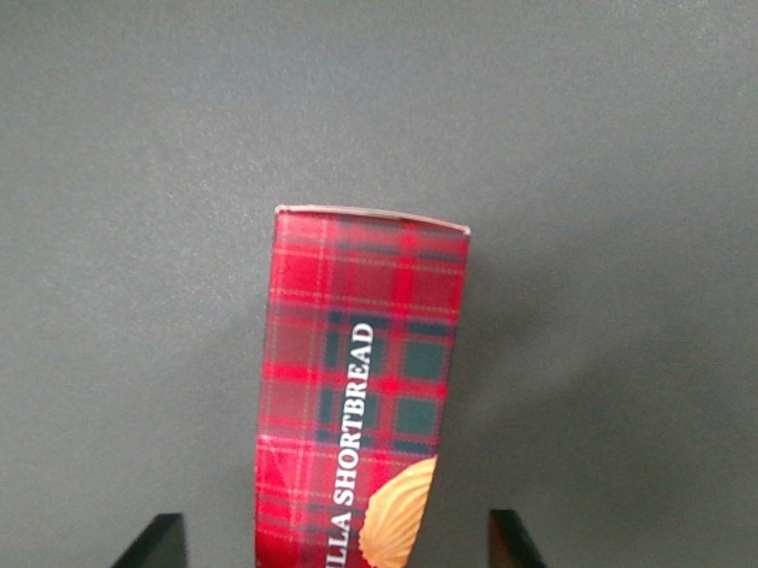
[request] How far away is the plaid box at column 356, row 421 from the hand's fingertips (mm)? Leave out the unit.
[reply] 60
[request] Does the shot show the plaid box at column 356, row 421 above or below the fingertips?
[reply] above
